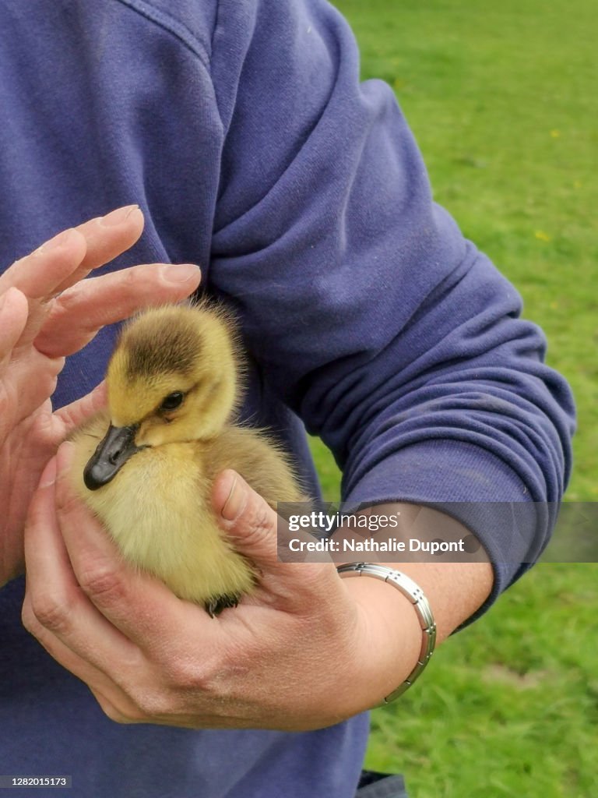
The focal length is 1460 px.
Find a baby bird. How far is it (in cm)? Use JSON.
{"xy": [177, 453], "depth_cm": 53.8}
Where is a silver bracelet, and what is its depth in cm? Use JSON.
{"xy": [418, 607], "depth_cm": 55.7}
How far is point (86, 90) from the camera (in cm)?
56.9
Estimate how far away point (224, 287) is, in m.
0.602
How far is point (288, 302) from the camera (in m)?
0.589
